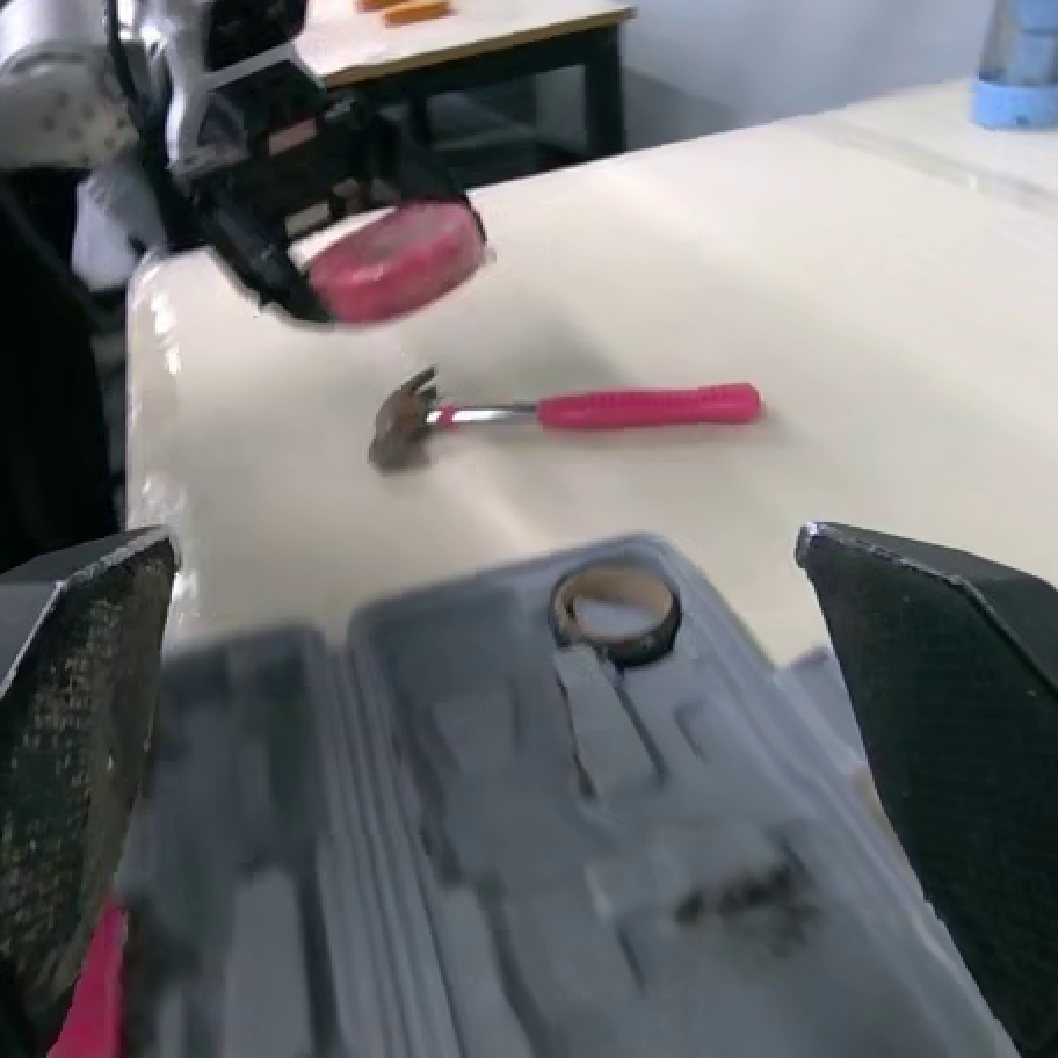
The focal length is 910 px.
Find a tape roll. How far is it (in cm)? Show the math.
Location: (604, 583)
Edge pixels: (554, 588), (675, 634)
Size in pixels = √((675 - 554)² + (634 - 588)²) = 129 px
Actual size ≈ 4.3 cm
Distance = focal length × actual size / size in pixels = 910 × 4.3 / 129 = 30.3 cm
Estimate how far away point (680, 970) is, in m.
0.217
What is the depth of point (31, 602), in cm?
7.0
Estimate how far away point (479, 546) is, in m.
0.370
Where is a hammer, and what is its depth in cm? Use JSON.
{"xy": [414, 414], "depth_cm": 44.3}
